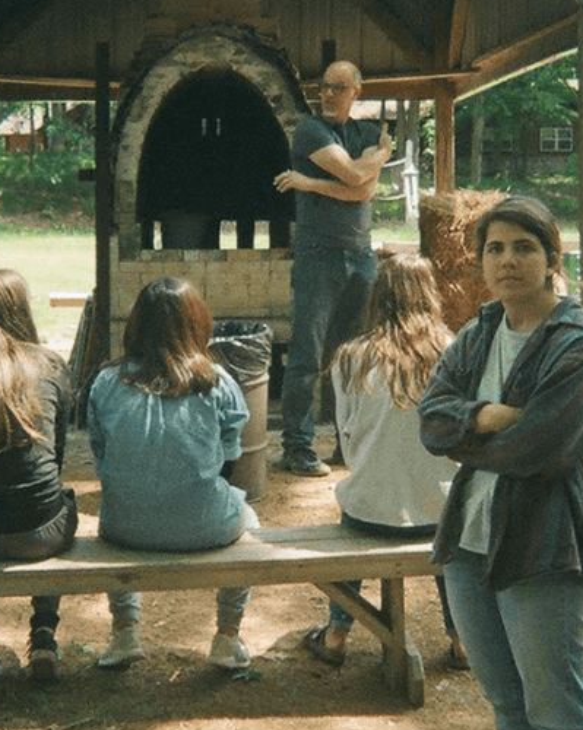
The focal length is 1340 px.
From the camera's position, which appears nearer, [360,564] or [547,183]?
[360,564]

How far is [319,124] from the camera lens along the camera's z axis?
656 cm

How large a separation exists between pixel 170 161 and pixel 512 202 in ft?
25.5

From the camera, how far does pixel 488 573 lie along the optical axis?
9.63ft

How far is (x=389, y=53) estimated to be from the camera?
12285 millimetres

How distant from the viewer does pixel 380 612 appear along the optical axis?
447 cm

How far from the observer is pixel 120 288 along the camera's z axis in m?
8.36

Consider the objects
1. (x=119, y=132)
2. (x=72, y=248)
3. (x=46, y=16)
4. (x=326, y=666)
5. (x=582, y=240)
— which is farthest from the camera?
(x=72, y=248)

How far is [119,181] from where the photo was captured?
330 inches

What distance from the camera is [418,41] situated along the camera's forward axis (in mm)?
12067

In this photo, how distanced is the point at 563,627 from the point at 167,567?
139cm

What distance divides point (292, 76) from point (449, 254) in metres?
1.96

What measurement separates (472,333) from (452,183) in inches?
334

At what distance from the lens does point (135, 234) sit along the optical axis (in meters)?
8.48

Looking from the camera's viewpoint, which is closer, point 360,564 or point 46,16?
point 360,564

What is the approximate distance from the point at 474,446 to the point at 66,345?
10.2 meters

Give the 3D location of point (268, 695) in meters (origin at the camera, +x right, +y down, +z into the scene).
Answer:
(-0.08, 1.07, 4.47)

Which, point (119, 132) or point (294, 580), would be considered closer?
point (294, 580)

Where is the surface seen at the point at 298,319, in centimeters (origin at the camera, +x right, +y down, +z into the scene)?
(4, -23, 669)

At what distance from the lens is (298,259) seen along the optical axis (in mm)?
6701

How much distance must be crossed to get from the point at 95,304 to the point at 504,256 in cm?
641

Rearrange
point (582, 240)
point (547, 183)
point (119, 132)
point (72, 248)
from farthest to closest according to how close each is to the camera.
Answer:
point (547, 183) → point (72, 248) → point (119, 132) → point (582, 240)

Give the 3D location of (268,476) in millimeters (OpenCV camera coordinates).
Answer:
(-121, 558, 6835)
